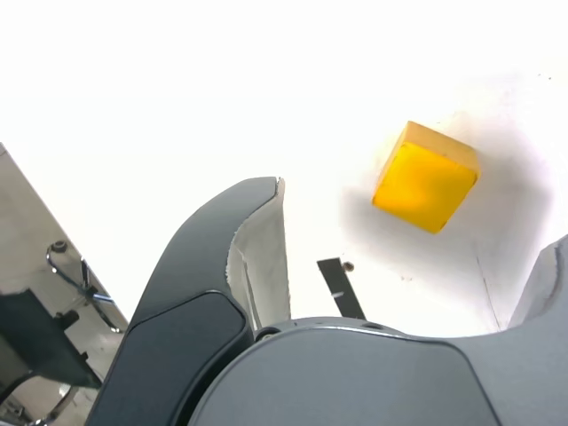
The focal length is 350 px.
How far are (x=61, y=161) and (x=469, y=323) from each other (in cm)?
38.2

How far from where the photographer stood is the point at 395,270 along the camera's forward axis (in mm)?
254

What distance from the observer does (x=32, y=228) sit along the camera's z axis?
5.942 ft

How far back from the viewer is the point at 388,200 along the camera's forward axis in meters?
0.188

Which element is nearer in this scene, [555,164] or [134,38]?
[555,164]

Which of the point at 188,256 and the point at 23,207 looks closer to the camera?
the point at 188,256

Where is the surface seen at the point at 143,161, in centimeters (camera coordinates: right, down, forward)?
(-11.7, -4.4, 29.3)

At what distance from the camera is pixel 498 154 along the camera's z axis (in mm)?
194

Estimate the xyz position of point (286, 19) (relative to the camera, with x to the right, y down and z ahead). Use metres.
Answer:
(0.003, -0.113, 0.200)

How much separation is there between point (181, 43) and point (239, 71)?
0.148ft

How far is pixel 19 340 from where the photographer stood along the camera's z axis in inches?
54.88

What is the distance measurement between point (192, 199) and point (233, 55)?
0.405ft

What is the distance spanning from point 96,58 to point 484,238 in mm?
305

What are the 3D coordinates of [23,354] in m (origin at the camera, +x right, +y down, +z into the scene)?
(-1.084, 0.592, 1.441)

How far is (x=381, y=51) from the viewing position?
19.1 centimetres

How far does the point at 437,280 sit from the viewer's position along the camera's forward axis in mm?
246

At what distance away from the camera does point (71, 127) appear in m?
0.305

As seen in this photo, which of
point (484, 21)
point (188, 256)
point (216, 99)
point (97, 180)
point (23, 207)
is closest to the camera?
point (188, 256)

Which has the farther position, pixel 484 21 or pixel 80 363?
pixel 80 363

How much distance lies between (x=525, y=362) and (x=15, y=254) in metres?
2.510

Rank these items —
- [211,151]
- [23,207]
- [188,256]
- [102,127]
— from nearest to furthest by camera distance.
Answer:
1. [188,256]
2. [211,151]
3. [102,127]
4. [23,207]

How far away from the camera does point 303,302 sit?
303 mm

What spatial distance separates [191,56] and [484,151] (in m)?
0.193
